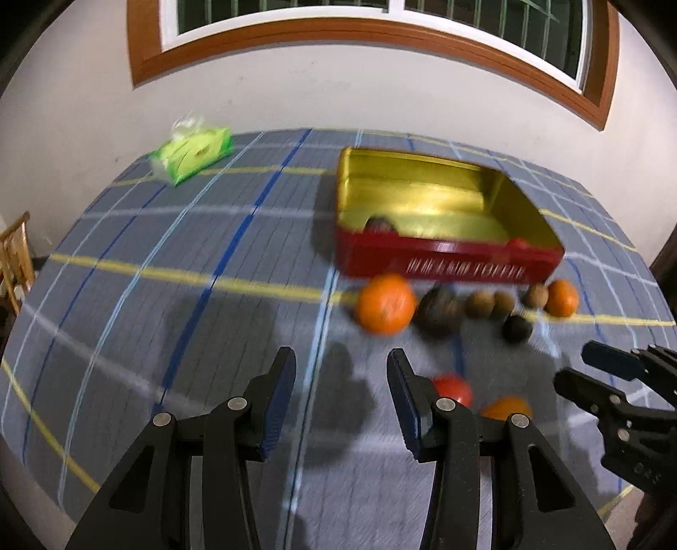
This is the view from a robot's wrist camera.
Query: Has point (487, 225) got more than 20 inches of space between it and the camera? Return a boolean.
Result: False
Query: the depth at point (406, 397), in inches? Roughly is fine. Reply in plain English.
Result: The camera is separated from point (406, 397) by 3 inches.
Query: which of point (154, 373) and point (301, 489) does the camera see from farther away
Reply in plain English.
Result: Of point (154, 373) and point (301, 489), the one farther from the camera is point (154, 373).
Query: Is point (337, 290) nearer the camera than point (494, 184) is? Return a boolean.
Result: True
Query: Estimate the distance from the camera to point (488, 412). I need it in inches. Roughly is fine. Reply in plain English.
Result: The photo places point (488, 412) at a depth of 5 inches.
